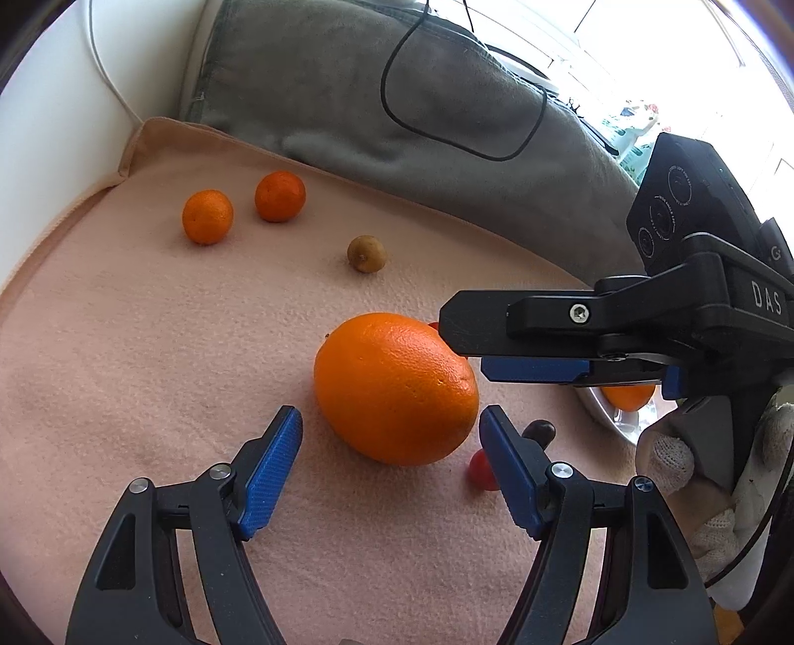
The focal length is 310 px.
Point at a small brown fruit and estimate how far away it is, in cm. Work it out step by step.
Position in the image: (366, 253)
Edge pixels: (356, 237), (376, 272)
Span in the image = √((376 − 356)² + (272 − 237)²) = 40 px
True span ≈ 2.8 cm
Distance = focal length × true span ÷ span in the image = 310 × 2.8 ÷ 40 = 21.7 cm
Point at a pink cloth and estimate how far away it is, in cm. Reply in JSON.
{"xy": [149, 372], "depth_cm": 10.9}
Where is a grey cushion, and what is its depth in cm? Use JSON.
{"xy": [348, 99], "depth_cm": 22.3}
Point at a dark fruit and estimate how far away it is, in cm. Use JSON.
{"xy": [541, 429], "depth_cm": 17.0}
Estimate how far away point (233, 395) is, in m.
0.125
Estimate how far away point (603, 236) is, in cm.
32.7
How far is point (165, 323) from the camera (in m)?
0.128
